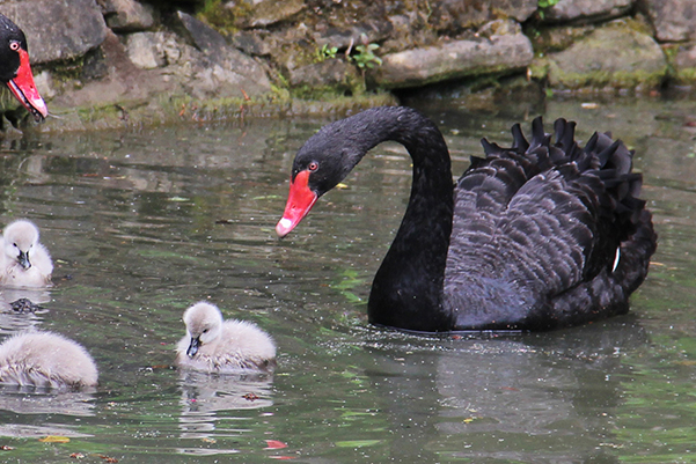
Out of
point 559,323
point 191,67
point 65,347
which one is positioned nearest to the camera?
point 65,347

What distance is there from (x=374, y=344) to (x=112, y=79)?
7.23 metres

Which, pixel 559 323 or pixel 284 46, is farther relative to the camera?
pixel 284 46

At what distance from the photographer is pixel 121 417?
9464mm

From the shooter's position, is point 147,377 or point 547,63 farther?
point 547,63

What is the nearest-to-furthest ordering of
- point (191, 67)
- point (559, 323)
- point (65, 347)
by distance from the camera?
point (65, 347)
point (559, 323)
point (191, 67)

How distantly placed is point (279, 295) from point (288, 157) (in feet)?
15.6

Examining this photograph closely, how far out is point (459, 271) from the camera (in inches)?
466

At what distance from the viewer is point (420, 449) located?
9.14 meters

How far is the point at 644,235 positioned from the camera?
40.6ft

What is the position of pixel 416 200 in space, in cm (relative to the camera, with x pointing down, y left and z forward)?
(-10, -21, 1159)

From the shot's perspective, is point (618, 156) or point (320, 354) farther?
point (618, 156)

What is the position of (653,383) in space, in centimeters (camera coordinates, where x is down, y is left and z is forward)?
(43, -86, 1048)

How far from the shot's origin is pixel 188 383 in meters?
10.1

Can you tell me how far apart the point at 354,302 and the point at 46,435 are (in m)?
3.24

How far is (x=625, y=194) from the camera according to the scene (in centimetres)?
1250

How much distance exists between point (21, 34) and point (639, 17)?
438 inches

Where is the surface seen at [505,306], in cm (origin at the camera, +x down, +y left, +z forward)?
(23, -49, 1163)

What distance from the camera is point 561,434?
948 centimetres

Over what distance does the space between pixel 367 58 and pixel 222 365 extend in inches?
371

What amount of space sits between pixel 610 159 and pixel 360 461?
163 inches

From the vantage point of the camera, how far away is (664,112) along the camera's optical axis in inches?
779

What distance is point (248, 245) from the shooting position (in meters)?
13.5
